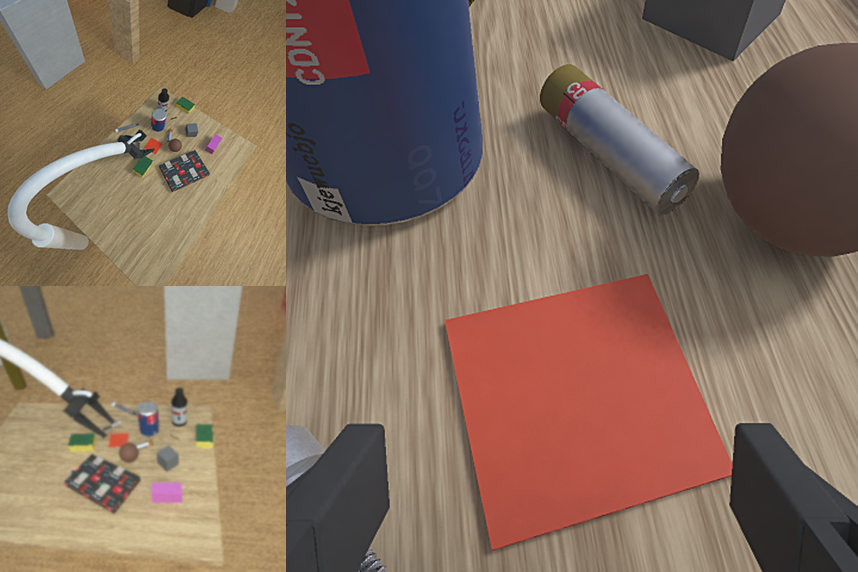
<question>Let me know whether the can at x=357, y=99 is farther from the camera than 30 centimeters.
A: No B: Yes</question>
<answer>A</answer>
<question>Could you estimate how much farther the battery at x=619, y=140 is from the camera than the ball at x=835, y=149?
A: 5.0 centimeters B: 2.6 centimeters C: 9.9 centimeters D: 1.3 centimeters</question>
<answer>A</answer>
<question>what is distance of the tile at x=579, y=409 to the camera
A: 10.2 centimeters B: 43.4 centimeters C: 16.5 centimeters D: 26.8 centimeters</question>
<answer>C</answer>
<question>What's the range from the camera to the surface at x=741, y=104?
A: 4.8 centimeters B: 17.7 centimeters C: 9.3 centimeters D: 2.5 centimeters</question>
<answer>B</answer>
